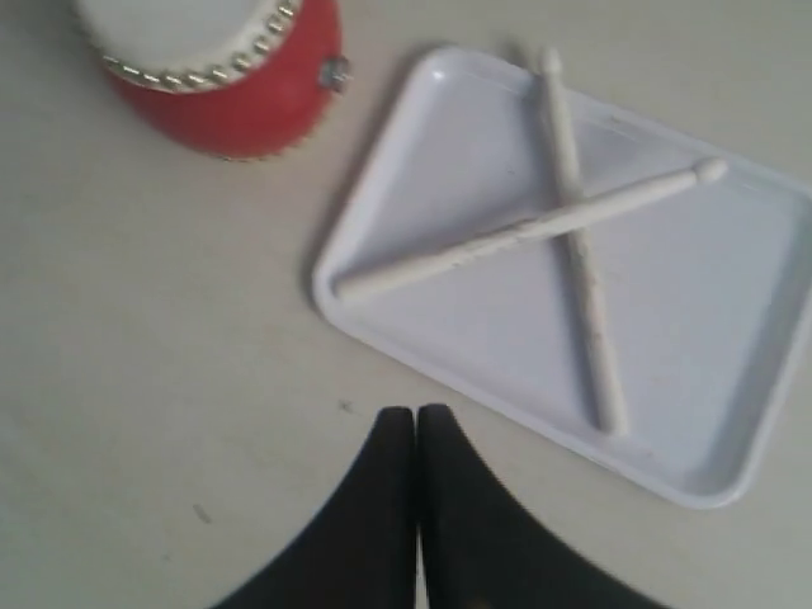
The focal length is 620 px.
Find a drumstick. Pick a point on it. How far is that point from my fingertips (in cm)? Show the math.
Where the fingertips would meet: pixel (411, 455), depth ≈ 12.0 cm
Drumstick: pixel (581, 215), depth ≈ 35.3 cm
Ahead = object depth - fingertip depth = 35.3 - 12.0 = 23.3 cm
Right of the fingertips ≈ 9.9 cm
Down from the fingertips ≈ -7.0 cm
Distance = sqrt(ahead^2 + right^2 + down^2) = sqrt(23.3^2 + 9.9^2 + (-7.0)^2) = 26.3 cm
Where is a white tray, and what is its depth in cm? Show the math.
Pixel: (706, 272)
Edges: (367, 166), (790, 368)
Apparent size = sqrt((790 - 367)^2 + (368 - 166)^2) = 469 px
Physical size ≈ 26.8 cm
Depth = focal length * physical size / apparent size = 620 * 26.8 / 469 = 35.4 cm
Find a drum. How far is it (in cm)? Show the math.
Pixel: (235, 76)
Edges: (109, 79), (348, 79)
Apparent size = 348 - 109 = 239 px
Physical size ≈ 12.8 cm
Depth = focal length * physical size / apparent size = 620 * 12.8 / 239 = 33.2 cm
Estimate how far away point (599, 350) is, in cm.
35.3
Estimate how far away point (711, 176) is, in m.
0.339
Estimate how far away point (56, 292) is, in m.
0.416
